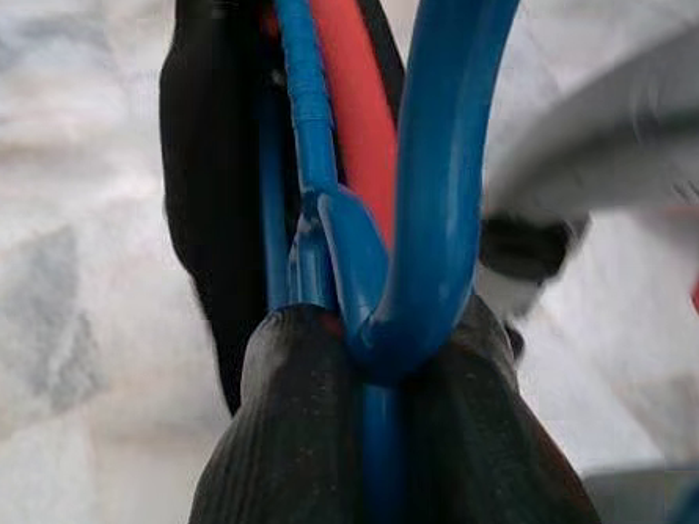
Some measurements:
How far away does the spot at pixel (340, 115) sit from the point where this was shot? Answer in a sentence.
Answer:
The spot at pixel (340, 115) lies at roughly 5.2 in from the camera.
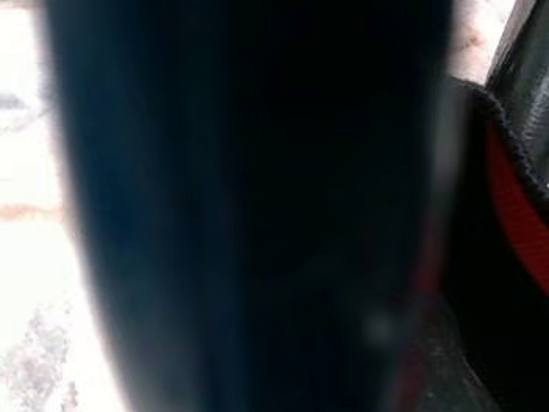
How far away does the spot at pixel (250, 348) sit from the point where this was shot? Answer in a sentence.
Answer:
The spot at pixel (250, 348) lies at roughly 3.0 in from the camera.
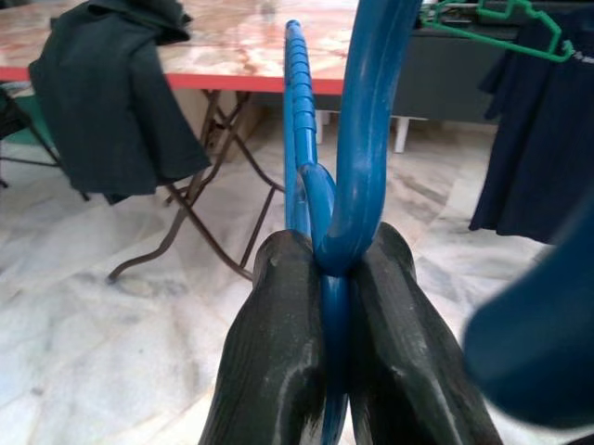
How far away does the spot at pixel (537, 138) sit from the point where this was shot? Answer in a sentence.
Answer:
The spot at pixel (537, 138) lies at roughly 34.3 in from the camera.
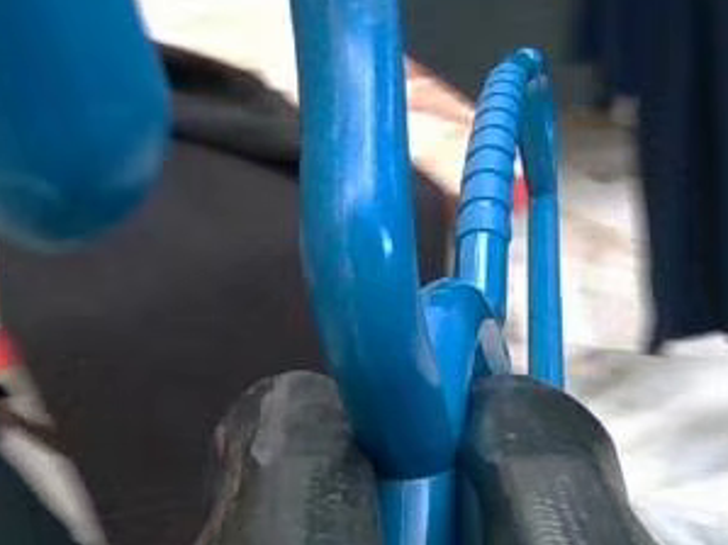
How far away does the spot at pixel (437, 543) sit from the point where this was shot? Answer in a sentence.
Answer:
The spot at pixel (437, 543) lies at roughly 2.9 in from the camera.
